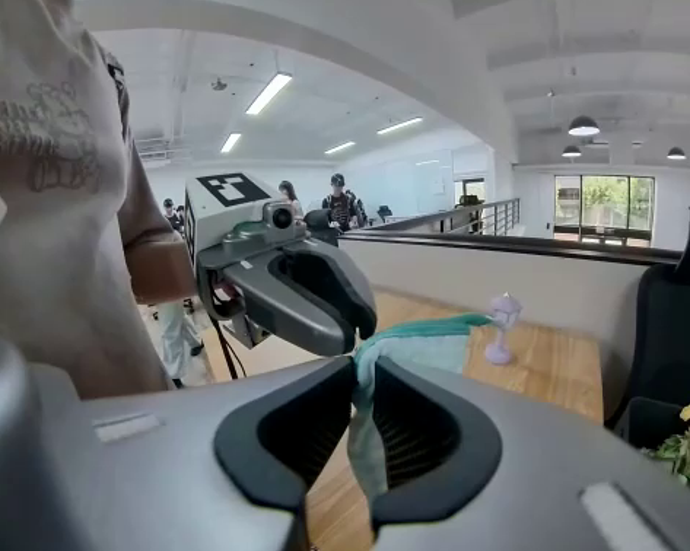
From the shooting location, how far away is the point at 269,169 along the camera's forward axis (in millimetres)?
5995

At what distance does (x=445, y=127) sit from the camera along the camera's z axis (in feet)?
14.527

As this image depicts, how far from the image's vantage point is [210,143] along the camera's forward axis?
16.357 ft

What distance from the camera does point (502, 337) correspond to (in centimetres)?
49.6

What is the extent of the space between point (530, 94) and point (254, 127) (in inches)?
264.97

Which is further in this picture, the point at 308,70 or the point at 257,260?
the point at 308,70

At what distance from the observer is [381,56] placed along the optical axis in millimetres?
1092

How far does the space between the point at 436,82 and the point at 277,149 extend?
5488mm

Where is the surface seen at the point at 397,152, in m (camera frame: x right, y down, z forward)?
(1.429, -3.447, 5.471)

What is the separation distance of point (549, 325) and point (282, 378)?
85.6 cm

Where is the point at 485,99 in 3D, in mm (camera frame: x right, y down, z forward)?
(2352, -2993, 2628)

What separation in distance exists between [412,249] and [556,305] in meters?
0.592

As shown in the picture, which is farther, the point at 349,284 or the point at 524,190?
the point at 524,190

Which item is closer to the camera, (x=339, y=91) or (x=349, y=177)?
(x=339, y=91)

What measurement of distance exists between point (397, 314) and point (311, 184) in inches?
265.17

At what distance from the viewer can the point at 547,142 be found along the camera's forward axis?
13.417 feet

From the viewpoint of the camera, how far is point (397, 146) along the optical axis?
17.827 ft

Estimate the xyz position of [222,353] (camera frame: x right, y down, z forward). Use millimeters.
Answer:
(-433, 278, 722)

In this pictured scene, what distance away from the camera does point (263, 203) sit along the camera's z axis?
0.609 feet

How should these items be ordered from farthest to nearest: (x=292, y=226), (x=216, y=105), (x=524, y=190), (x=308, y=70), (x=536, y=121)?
1. (x=524, y=190)
2. (x=536, y=121)
3. (x=216, y=105)
4. (x=308, y=70)
5. (x=292, y=226)

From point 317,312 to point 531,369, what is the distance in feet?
2.029

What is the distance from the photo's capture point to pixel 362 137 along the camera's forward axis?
582.8cm

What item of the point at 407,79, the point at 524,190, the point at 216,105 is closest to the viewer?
the point at 407,79
